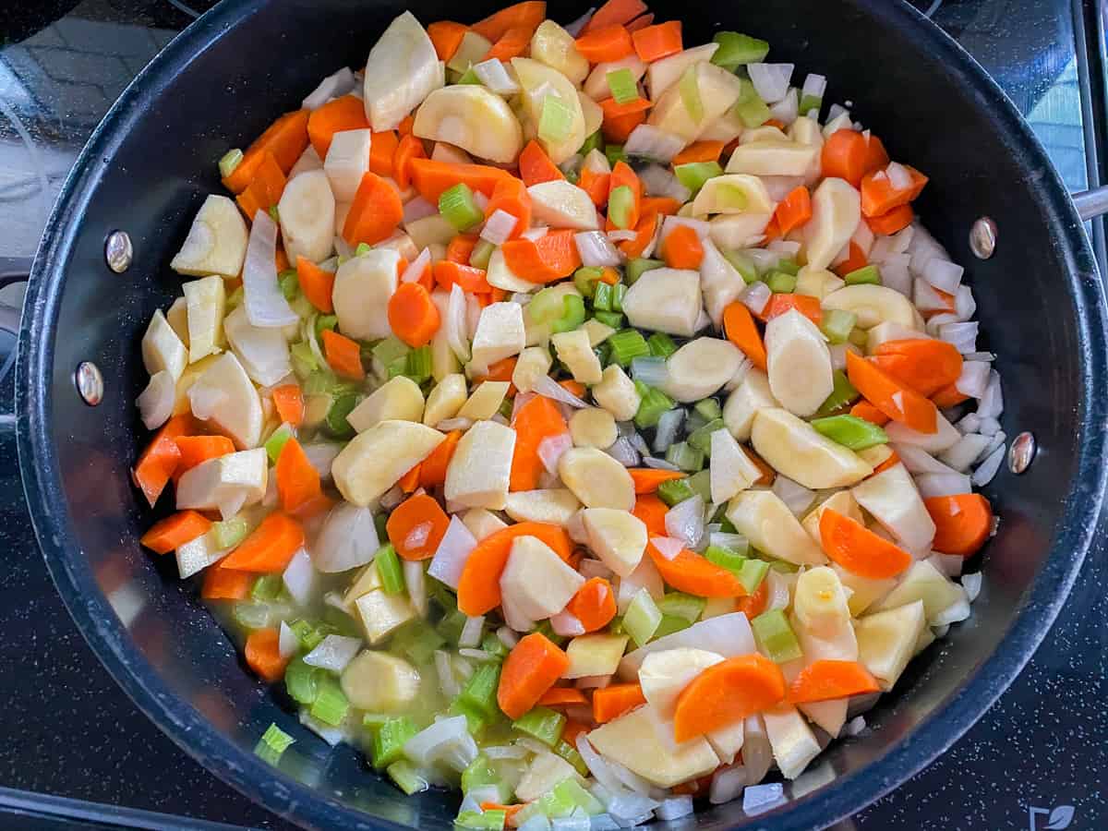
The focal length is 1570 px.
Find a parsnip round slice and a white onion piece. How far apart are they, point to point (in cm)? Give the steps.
Parsnip round slice: pixel (804, 452), depth ~ 45.8 cm
White onion piece: pixel (264, 278), depth ~ 48.6 cm
Gap across the image ~ 17.1 cm
Depth gap = 48.6 - 45.8 = 2.8 cm
Distance = sqrt(gap across the image**2 + depth gap**2) = sqrt(17.1**2 + 2.8**2) = 17.3 cm
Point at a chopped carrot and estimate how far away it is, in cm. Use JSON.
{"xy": [727, 694], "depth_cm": 42.2}
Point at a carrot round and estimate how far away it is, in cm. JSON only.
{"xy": [497, 560], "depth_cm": 44.6}
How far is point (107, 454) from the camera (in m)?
0.452
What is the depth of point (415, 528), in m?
0.456
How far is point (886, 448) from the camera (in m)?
0.465
